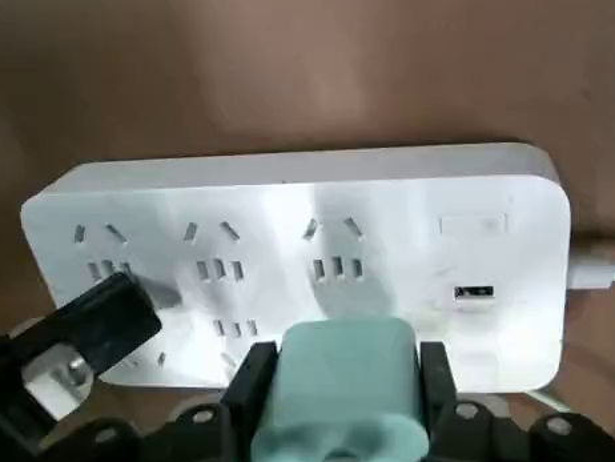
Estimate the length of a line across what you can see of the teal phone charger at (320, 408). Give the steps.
Actual size ≈ 3.7 cm
Endpoints: (265, 408), (419, 408)
Apparent size = 419 - 265 = 154 px
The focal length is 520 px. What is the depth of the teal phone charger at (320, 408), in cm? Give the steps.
Distance from the camera = focal length · actual size / apparent size = 520 · 3.7 / 154 = 12.5 cm
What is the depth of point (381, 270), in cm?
16.7
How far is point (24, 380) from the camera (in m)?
0.14
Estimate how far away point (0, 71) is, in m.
0.18
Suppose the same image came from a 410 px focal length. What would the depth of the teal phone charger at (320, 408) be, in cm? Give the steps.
Distance from the camera = focal length · actual size / apparent size = 410 · 3.7 / 154 = 9.9 cm
